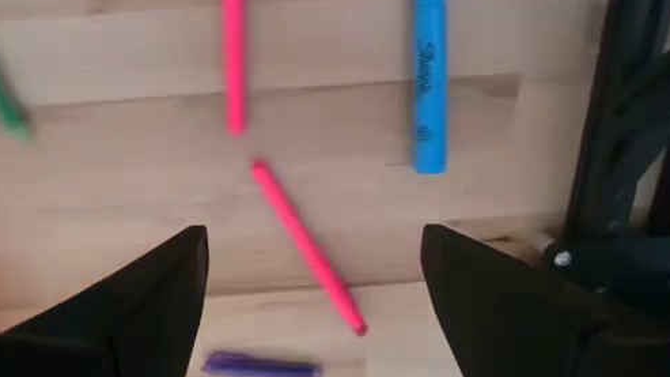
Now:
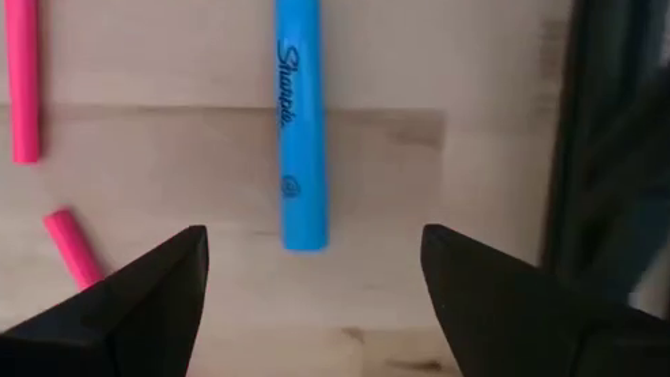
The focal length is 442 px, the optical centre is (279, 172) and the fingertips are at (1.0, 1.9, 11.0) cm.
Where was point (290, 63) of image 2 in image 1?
[428, 54]
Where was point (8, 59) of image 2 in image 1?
[224, 61]
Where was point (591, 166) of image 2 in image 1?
[619, 105]
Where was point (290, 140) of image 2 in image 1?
[425, 103]
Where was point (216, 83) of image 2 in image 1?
[366, 66]
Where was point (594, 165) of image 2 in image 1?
[621, 105]
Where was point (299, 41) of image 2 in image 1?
[434, 39]
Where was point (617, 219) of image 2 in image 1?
[633, 138]
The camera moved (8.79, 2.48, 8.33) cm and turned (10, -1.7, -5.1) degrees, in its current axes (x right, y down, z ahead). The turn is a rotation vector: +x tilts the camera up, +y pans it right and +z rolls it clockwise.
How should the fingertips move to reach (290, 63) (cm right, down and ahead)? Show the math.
In image 1: (428, 54)
Lens distortion: small
Without the rotation = (428, 54) rotated by (-10, 1.7, 5.1) degrees = (445, 147)
Disparity in x = 445 − 290 = 155 px
Pixels from centre = 445 − 279 = 166 px
Depth = (focal length × move right − pixels from centre × move ahead) / disparity = (442 × 8.79 − 166 × 8.33) / 155 = (3885.18 − 1382.78) / 155 = 2502.4 / 155 = 16.1 cm
Right of the camera = (x − centre x) × depth / focal length = (290 − 279) × 16.1 / 442 = 0.4 cm
Down from the camera = (y − centre y) × depth / focal length = (63 − 172) × 16.1 / 442 = -4.0 cm
From the fingertips = (right, down, depth) − fingertips = (0.4, -4.0, 16.1) − (1.0, 1.9, 11.0) = (-0.6, -5.9, 5.1) cm
Between the fingers? no
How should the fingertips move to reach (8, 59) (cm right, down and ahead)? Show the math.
In image 1: (224, 61)
Lens distortion: small
Without the rotation = (224, 61) rotated by (-10, 1.7, 5.1) degrees = (245, 137)
Disparity in x = 245 − 8 = 237 px
Pixels from centre = 245 − 279 = -34 px
Depth = (focal length × move right − pixels from centre × move ahead) / disparity = (442 × 8.79 − (-34) × 8.33) / 237 = (3885.18 − (-283.22)) / 237 = 4168.4 / 237 = 17.6 cm
Right of the camera = (x − centre x) × depth / focal length = (8 − 279) × 17.6 / 442 = -10.8 cm
Down from the camera = (y − centre y) × depth / focal length = (59 − 172) × 17.6 / 442 = -4.5 cm
From the fingertips = (right, down, depth) − fingertips = (-10.8, -4.5, 17.6) − (1.0, 1.9, 11.0) = (-11.8, -6.4, 6.6) cm
Between the fingers? no
